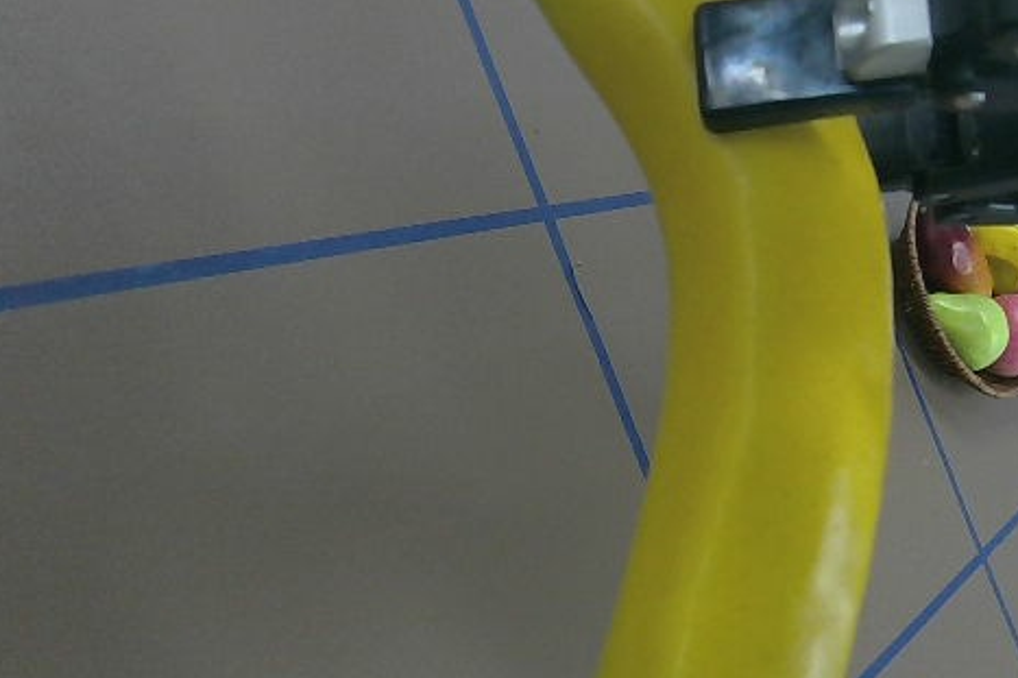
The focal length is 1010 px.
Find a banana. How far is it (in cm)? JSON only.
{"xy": [722, 670], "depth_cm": 16.7}
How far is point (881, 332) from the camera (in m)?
0.18
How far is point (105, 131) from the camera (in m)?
0.46
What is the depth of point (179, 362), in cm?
45.6
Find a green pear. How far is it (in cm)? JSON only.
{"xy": [975, 321], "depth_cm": 96.7}
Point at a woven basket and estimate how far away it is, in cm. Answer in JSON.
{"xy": [912, 293], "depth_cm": 96.1}
